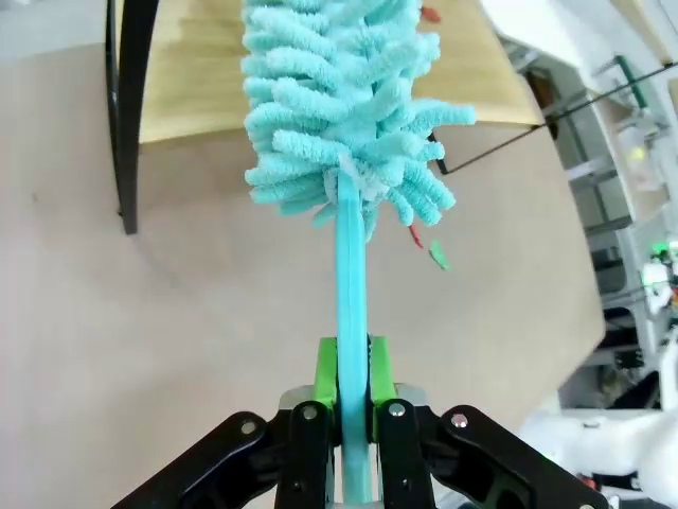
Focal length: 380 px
How far would I have to move to get from the surface at (465, 45) to the teal duster near (339, 106) in a straight line? Use a full sentence.
Measured point to point, the surface at (465, 45) and the teal duster near (339, 106) are 27.5 cm apart.
How far would I have to move to get from the surface at (224, 229) to the surface at (648, 135) in a straight line? Use a full sentence.
Measured point to point, the surface at (224, 229) and the surface at (648, 135) are 232.6 cm apart.
How far would I have to move to get from the surface at (100, 348) to the surface at (533, 175) in a straight line? Use a full sentence.
Measured point to point, the surface at (100, 348) and the surface at (533, 175) are 68.2 cm apart.
How far would I have to move to get from the surface at (533, 37) to the surface at (657, 337) in a straight line? Use a full sentence.
Measured point to point, the surface at (533, 37) and the surface at (657, 337) are 142.6 cm apart.
